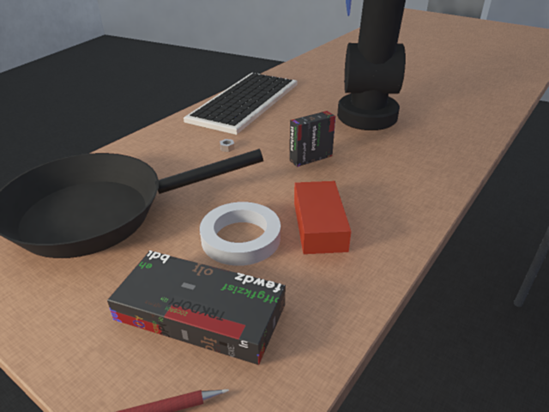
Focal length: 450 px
What's the range from the camera to the block at pixel column 321, row 218? Answer in a sentence.
Answer: By my estimate, the block at pixel column 321, row 218 is 62.8 centimetres from the camera.
What's the range from the camera to the keyboard at pixel column 241, row 103? Answer in a sentence.
Answer: By my estimate, the keyboard at pixel column 241, row 103 is 100.4 centimetres from the camera.
What's the range from the camera to the pan at pixel column 91, row 201? Answer in a sentence.
Answer: By my estimate, the pan at pixel column 91, row 201 is 72.5 centimetres from the camera.
